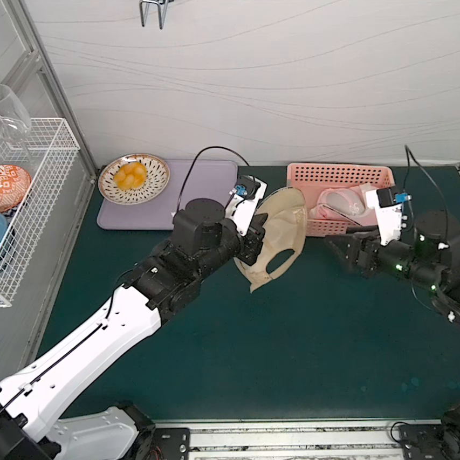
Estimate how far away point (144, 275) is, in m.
0.529
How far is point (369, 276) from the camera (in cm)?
64.4
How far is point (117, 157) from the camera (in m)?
1.218
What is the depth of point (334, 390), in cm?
82.4
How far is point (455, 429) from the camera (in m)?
0.664
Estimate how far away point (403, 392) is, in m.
0.823
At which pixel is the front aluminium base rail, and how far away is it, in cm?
(350, 451), 76.2 cm
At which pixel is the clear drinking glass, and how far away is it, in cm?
(9, 121), 69.8 cm
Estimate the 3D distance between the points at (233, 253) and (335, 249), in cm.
17.9
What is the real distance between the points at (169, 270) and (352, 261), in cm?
28.9
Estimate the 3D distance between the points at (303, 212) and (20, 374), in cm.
57.9
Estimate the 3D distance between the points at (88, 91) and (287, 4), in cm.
56.0
